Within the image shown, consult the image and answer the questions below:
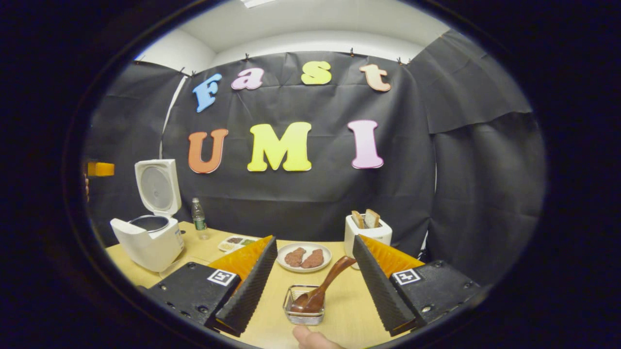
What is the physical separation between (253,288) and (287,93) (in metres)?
0.990

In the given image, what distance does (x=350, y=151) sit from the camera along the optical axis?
2.508 feet

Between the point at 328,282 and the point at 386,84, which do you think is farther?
the point at 386,84

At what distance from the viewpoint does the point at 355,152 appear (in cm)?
76.1

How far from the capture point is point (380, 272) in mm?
76

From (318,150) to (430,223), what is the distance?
0.809 meters

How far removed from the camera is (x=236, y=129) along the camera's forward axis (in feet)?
2.598

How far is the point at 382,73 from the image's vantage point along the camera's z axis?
76.1 centimetres

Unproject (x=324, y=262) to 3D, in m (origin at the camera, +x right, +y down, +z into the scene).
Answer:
(0.041, 0.328, 0.452)

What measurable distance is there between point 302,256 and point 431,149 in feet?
2.965

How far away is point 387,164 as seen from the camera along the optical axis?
743 mm

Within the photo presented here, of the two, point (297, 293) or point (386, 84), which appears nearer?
point (297, 293)

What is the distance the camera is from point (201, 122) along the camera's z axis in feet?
2.527

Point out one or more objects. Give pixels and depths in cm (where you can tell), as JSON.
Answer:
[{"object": "water bottle", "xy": [197, 216]}, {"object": "small wire chopstick holder", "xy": [303, 312]}, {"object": "divided dish", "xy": [237, 241], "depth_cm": 56.3}, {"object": "wooden spoon", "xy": [321, 290], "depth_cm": 22.0}, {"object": "white toaster", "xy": [367, 231], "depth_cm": 40.0}, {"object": "cooker", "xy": [148, 240]}]

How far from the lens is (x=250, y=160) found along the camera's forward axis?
794 millimetres

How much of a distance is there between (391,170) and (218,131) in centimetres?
102.5

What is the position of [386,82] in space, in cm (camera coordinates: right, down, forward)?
(48.7, -71.4, 75.8)

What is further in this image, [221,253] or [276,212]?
[276,212]
